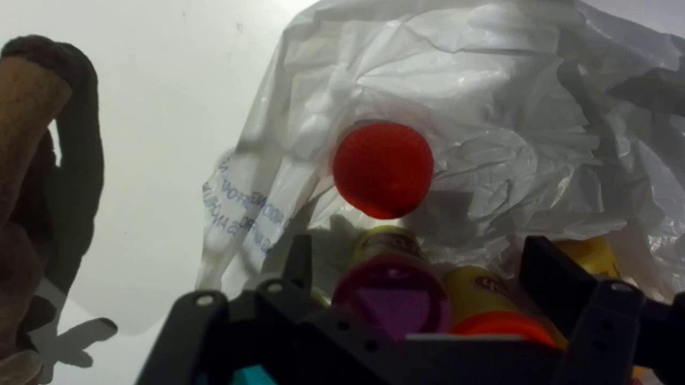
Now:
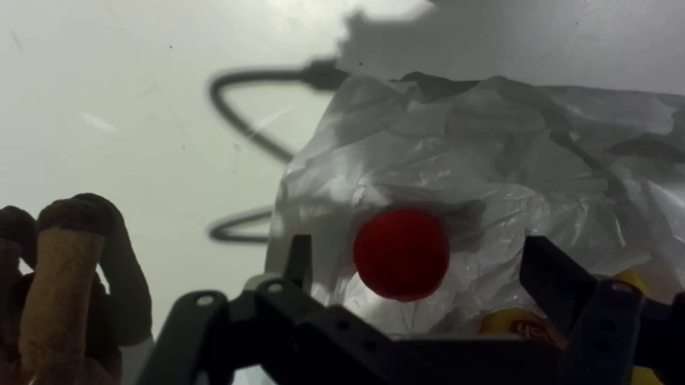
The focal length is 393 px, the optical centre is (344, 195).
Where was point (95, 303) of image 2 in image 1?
[39, 170]
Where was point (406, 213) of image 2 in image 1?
[398, 127]
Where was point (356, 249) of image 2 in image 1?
[338, 158]
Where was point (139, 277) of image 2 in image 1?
[97, 154]
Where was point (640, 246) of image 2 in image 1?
[617, 212]
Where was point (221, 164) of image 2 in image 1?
[218, 43]
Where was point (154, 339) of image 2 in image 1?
[95, 230]
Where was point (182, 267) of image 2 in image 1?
[147, 152]
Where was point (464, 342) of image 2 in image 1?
on the gripper
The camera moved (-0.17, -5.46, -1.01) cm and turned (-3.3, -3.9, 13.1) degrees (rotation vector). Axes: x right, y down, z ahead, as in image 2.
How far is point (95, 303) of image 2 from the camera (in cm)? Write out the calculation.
In image 1: (39, 170)
Lens distortion: small
Corrected for the turn = (39, 170) rotated by (3.3, 3.9, -13.1) degrees = (79, 213)
Parallax in y = 213 - 303 = -90 px
Pixels from centre = 213 - 195 = 18 px
Depth = (focal length * move down - pixels from centre * move ahead) / parallax = (393 * (-5.46) - 18 * (-1.01)) / (-90) = (-2145.78 - (-18.18)) / (-90) = -2127.6 / (-90) = 23.6 cm
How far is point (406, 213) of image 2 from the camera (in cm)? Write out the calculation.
In image 1: (398, 127)
Lens distortion: small
Corrected for the turn = (398, 127) rotated by (3.3, 3.9, -13.1) degrees = (406, 89)
Parallax in y = 89 - 213 = -124 px
Pixels from centre = 89 - 195 = -106 px
Depth = (focal length * move down - pixels from centre * move ahead) / parallax = (393 * (-5.46) - (-106) * (-1.01)) / (-124) = (-2145.78 - 107.06) / (-124) = -2252.84 / (-124) = 18.2 cm
